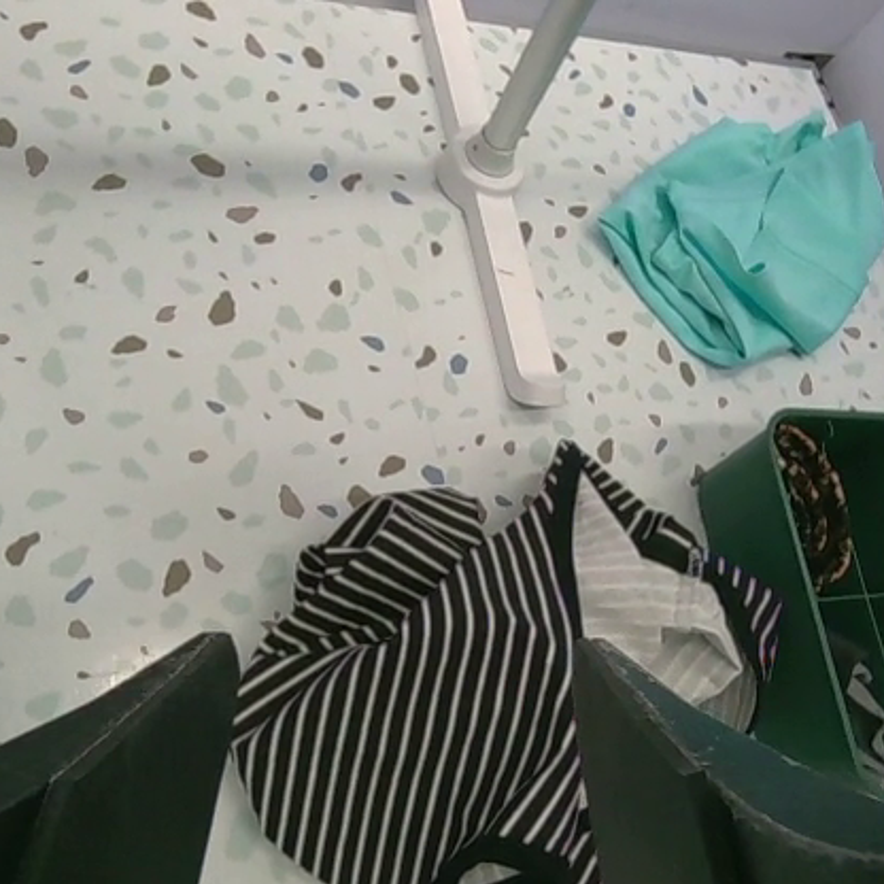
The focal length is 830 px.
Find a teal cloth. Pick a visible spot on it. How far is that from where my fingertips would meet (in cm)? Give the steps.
Where the fingertips would meet: at (403, 654), depth ≈ 14.8 cm
Teal cloth: at (768, 277), depth ≈ 58.5 cm
Forward = object depth − fingertip depth = 58.5 − 14.8 = 43.7 cm
Right of the fingertips ≈ 23.5 cm
Down from the fingertips ≈ -19.4 cm
Distance = √(forward² + right² + down²) = √(43.7² + 23.5² + (-19.4)²) = 53.3 cm
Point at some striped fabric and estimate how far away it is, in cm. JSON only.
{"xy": [404, 742], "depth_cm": 36.4}
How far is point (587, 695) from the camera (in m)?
0.134
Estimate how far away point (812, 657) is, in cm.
46.7
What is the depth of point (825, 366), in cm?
67.0
